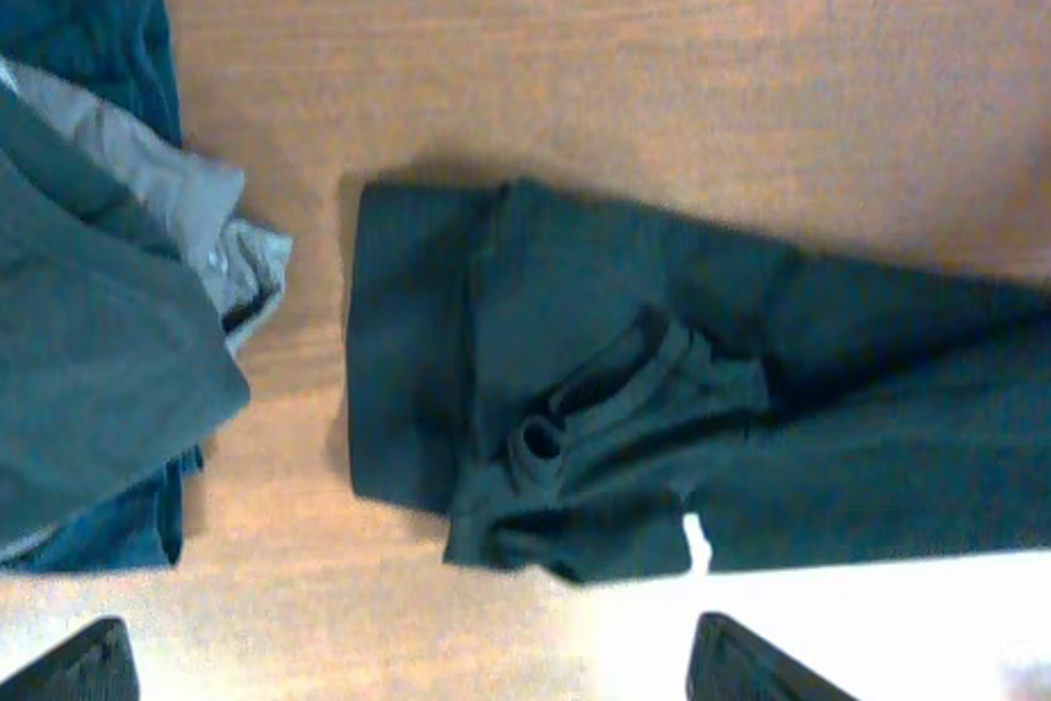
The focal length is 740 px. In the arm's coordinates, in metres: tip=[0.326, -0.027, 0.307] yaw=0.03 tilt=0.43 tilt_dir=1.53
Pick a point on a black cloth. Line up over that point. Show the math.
Black cloth: at (631, 369)
Where the gripper would land: (399, 441)
Error right in the picture ≈ 0.116 m
Error up in the picture ≈ 0.040 m
Picture right, in the arm's axes = (cos(yaw), sin(yaw)) = (cos(0.03), sin(0.03)) = (1.000, 0.030)
Picture up, in the arm's axes = (-sin(yaw), cos(yaw)) = (-0.030, 1.000)
Move = error right × picture right + error up × picture up = 0.116 × (1.000, 0.030) + 0.040 × (-0.030, 1.000) = (0.115, 0.043) m
New position = tip + move = (0.326, -0.027) + (0.115, 0.043) = (0.441, 0.016) m
Distance to move = √(0.115² + 0.043²) = 0.123 m
Already lined up (within 0.02 m)? 0.123 ≥ 0.02, so no
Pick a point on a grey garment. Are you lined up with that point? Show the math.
Grey garment: at (185, 187)
Where the gripper would land: (399, 441)
Error right in the picture ≈ -0.108 m
Error up in the picture ≈ 0.127 m
Picture right, in the arm's axes = (cos(yaw), sin(yaw)) = (cos(0.03), sin(0.03)) = (1.000, 0.030)
Picture up, in the arm's axes = (-sin(yaw), cos(yaw)) = (-0.030, 1.000)
Move = error right × picture right + error up × picture up = -0.108 × (1.000, 0.030) + 0.127 × (-0.030, 1.000) = (-0.112, 0.124) m
New position = tip + move = (0.326, -0.027) + (-0.112, 0.124) = (0.214, 0.097) m
Distance to move = √((-0.112)² + 0.124²) = 0.167 m
Lined up (within 0.02 m)? 0.167 ≥ 0.02, so no
